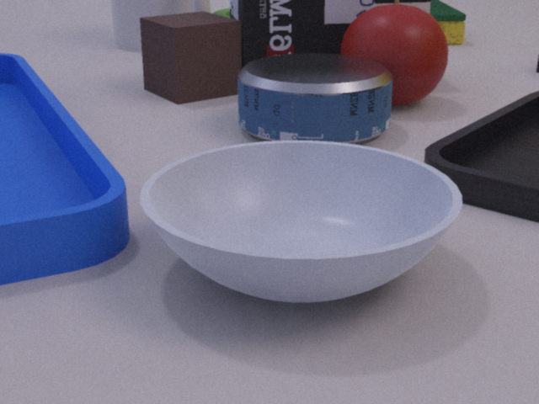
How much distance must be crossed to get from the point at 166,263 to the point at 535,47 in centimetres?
48.1

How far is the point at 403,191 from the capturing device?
298mm

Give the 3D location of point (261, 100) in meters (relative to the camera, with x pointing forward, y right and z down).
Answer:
(0.406, -0.004, -0.053)

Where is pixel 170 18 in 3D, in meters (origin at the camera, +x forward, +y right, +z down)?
(0.505, -0.064, -0.118)

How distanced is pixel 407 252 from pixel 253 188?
0.097m

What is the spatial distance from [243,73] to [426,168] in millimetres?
161

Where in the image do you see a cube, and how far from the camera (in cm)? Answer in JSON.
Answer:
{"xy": [190, 55], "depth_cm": 48.6}

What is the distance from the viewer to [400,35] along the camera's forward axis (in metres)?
0.451

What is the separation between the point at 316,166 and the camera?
12.57 inches

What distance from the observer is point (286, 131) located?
1.325 feet

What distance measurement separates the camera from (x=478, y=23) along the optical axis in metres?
0.775

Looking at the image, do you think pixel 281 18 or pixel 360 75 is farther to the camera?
pixel 281 18

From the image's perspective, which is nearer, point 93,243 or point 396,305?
point 396,305

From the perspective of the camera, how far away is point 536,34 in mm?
715

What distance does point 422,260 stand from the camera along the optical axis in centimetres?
28.9

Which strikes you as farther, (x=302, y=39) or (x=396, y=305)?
(x=302, y=39)

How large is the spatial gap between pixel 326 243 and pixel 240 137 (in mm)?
149

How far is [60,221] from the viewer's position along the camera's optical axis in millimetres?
273
